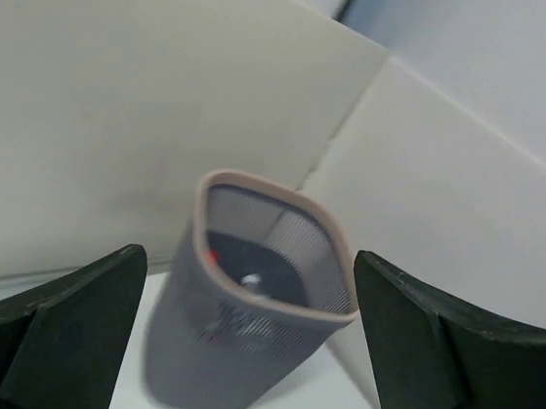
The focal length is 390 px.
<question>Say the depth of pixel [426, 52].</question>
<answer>0.718 metres from the camera.</answer>
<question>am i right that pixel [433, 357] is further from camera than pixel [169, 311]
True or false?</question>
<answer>false</answer>
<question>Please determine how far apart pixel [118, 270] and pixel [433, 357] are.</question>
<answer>I get 0.094 metres.</answer>
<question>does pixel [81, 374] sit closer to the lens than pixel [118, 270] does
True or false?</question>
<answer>true</answer>
